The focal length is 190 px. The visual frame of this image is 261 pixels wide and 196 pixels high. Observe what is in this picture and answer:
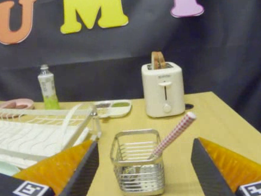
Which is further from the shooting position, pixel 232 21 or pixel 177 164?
pixel 232 21

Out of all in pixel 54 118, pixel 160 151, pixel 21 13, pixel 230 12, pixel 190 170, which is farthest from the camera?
pixel 21 13

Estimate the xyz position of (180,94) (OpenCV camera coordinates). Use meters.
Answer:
(0.156, -0.008, 0.593)

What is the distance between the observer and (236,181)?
0.278 ft

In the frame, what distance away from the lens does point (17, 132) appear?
524mm

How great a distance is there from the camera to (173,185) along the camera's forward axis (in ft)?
0.942

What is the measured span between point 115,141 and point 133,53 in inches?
25.66

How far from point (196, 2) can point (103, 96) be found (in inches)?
27.54

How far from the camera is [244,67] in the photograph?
80.3 cm

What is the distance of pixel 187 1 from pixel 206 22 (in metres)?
0.147

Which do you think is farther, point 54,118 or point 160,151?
point 54,118

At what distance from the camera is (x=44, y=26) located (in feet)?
2.948

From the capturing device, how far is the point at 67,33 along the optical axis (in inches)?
35.59

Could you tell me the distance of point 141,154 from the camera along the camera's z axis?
396 mm

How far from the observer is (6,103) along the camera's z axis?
848mm

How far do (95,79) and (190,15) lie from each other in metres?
0.585

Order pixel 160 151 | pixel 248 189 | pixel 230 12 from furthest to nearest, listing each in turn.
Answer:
pixel 230 12
pixel 160 151
pixel 248 189

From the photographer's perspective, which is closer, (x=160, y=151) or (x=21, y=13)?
(x=160, y=151)

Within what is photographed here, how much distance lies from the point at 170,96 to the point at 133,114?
0.530 feet

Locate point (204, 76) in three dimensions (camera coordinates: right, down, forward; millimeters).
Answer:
(358, -111, 876)

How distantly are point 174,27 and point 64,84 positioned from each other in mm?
642

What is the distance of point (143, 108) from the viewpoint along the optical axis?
0.732 metres

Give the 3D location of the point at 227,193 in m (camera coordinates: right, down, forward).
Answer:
(0.045, 0.058, 0.075)
